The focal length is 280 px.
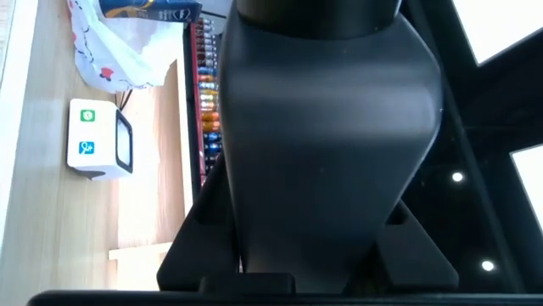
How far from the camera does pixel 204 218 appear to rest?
83mm

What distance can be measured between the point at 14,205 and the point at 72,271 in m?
0.165

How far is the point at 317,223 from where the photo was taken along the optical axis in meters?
0.065

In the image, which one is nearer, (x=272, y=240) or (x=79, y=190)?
(x=272, y=240)

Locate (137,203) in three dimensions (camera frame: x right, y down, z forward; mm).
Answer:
(-339, 129, 695)

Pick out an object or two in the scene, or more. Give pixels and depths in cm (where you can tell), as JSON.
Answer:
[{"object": "scanner", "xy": [100, 140], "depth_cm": 34.7}, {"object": "bottle", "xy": [209, 96]}]

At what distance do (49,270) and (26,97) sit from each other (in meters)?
0.178

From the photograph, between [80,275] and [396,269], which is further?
[80,275]

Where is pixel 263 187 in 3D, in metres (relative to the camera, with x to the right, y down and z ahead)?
(-0.002, 0.007, 0.056)

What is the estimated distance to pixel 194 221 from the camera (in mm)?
81

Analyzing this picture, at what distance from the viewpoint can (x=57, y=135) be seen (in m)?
0.320

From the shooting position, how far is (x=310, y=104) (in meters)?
0.045

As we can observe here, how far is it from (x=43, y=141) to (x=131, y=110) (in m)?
0.512

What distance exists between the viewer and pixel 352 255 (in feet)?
0.253

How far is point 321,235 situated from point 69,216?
39.5 centimetres

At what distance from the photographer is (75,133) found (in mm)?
335

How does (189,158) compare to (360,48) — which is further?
(189,158)

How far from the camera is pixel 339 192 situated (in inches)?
2.26
